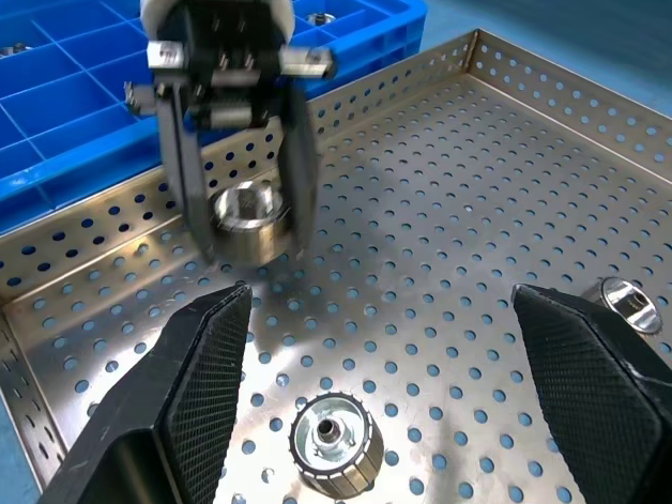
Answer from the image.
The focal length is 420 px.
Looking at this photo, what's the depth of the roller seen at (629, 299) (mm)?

212 mm or so.

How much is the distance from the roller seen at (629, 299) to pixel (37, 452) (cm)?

Approximately 27 cm.

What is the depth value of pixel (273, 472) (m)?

Around 0.18 m.

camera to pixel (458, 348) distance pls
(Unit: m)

I'd estimate 0.22 m.

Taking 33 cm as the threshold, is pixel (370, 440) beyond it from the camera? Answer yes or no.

No.

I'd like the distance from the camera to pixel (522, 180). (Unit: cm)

Pixel (522, 180) sits about 30 cm away.

